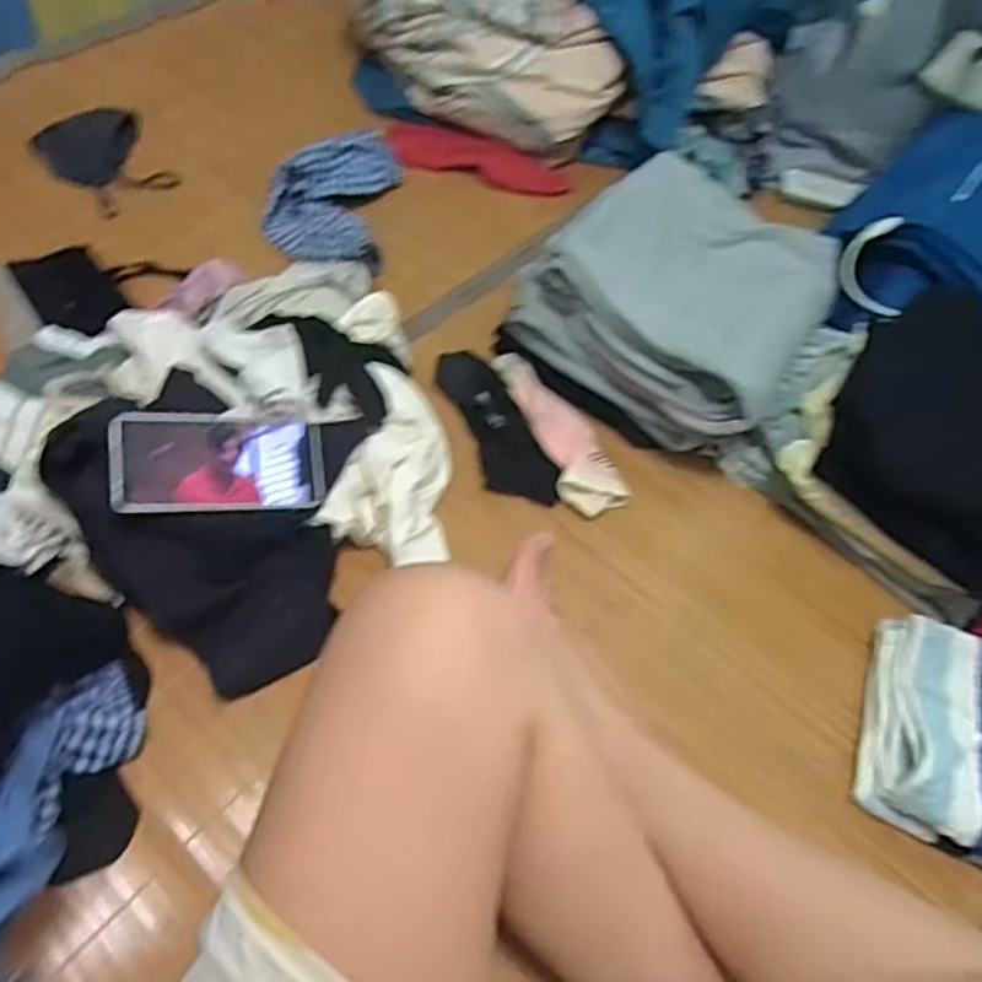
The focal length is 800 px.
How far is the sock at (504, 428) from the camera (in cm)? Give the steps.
Edge pixels: (448, 352), (545, 505)
Real size across the line of sight ≈ 18.3 cm
Apparent size = √((545 − 448)² + (505 − 352)²) = 181 px
Depth = focal length × real size / apparent size = 800 × 18.3 / 181 = 80.9 cm
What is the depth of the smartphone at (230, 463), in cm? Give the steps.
Edge pixels: (109, 465), (323, 460)
Real size across the line of sight ≈ 17.4 cm
Apparent size = √((323 − 109)² + (465 − 460)²) = 214 px
Depth = focal length × real size / apparent size = 800 × 17.4 / 214 = 65.0 cm
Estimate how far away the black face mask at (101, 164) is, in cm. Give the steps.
Edge pixels: (52, 122), (115, 216)
Real size across the line of sight ≈ 14.4 cm
Apparent size = √((115 − 52)² + (216 − 122)²) = 113 px
Depth = focal length × real size / apparent size = 800 × 14.4 / 113 = 101.9 cm
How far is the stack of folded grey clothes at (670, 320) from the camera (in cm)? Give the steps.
Edge pixels: (522, 271), (774, 408)
Real size across the line of sight ≈ 29.3 cm
Apparent size = √((774 − 522)² + (408 − 271)²) = 287 px
Depth = focal length × real size / apparent size = 800 × 29.3 / 287 = 81.7 cm
